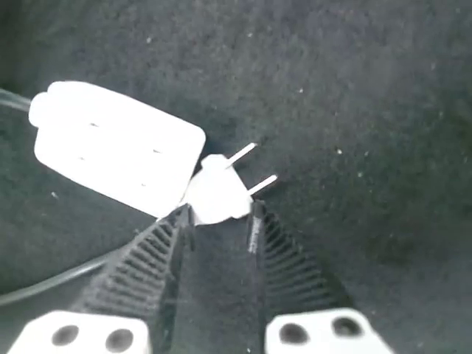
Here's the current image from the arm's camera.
[request] What distance separates the white outlet strip from the camera?
[reply] around 4 inches
[request] I need the length of the white outlet strip.
[reply] around 2 inches
[request] Width of the white outlet strip greater than 0.59 inches?
[reply] yes
[request] Range to the small white two-prong plug?
[reply] around 5 inches
